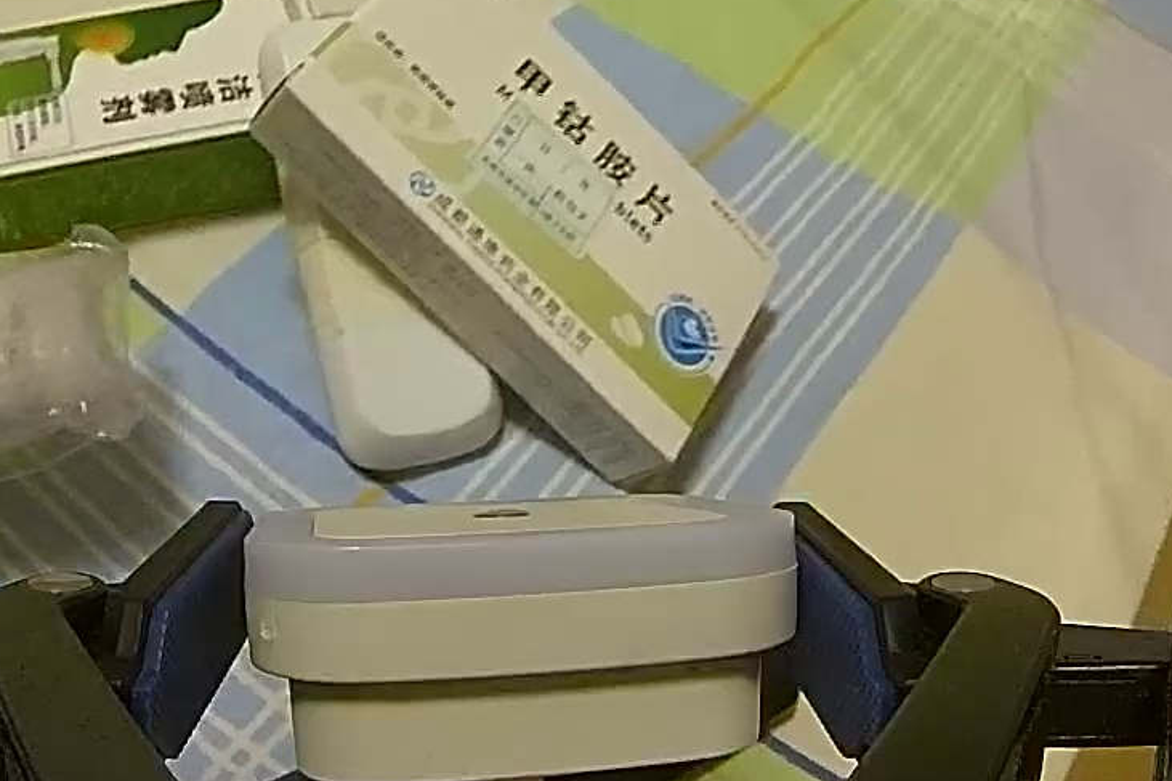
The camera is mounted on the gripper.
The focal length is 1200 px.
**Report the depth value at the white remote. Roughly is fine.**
approximately 27 centimetres

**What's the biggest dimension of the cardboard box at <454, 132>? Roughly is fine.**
approximately 12 centimetres

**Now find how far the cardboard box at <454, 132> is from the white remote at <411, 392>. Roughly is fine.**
approximately 6 centimetres

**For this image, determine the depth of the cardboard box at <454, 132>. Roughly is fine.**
approximately 26 centimetres

